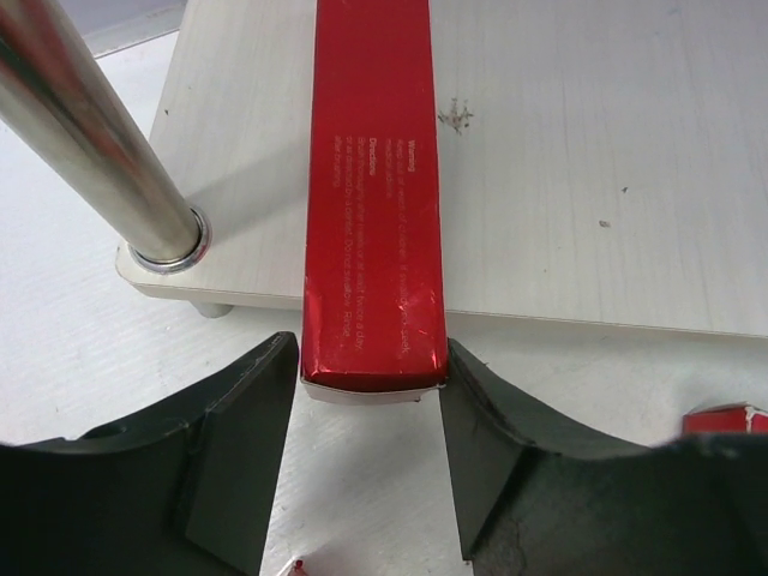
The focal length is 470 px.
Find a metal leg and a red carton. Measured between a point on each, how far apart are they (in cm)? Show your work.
Metal leg: pixel (96, 132), depth ≈ 11.6 cm
Red carton: pixel (373, 181), depth ≈ 14.1 cm
Offset across the image ≈ 6.9 cm
Depth offset = 14.1 - 11.6 = 2.5 cm
Straight-line distance = √(offset across the image² + depth offset²) = √(6.9² + 2.5²) = 7.3 cm
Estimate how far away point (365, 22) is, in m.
0.157
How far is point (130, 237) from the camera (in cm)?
15.9
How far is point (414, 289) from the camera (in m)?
0.132
